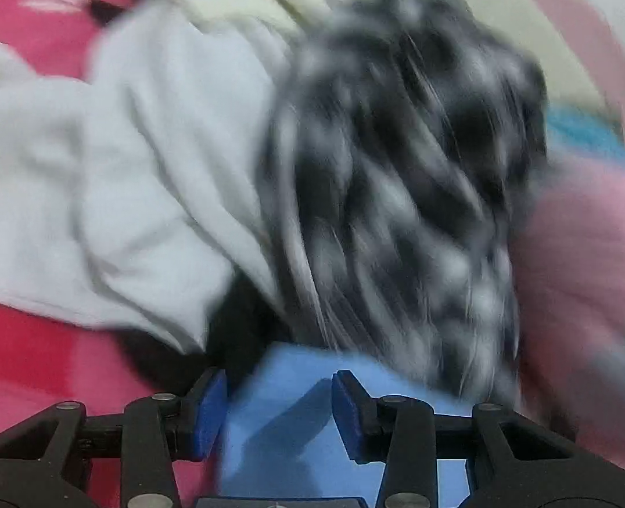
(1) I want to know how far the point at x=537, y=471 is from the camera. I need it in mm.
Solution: 64 millimeters
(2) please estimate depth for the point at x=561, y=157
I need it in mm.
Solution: 379 millimeters
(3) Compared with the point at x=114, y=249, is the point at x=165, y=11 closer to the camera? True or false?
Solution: false
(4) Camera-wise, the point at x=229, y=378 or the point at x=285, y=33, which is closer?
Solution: the point at x=229, y=378
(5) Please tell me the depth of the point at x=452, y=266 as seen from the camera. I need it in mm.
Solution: 270 millimeters
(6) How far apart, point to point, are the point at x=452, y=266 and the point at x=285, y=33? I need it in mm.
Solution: 187 millimeters
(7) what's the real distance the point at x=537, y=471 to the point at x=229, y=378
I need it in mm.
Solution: 125 millimeters
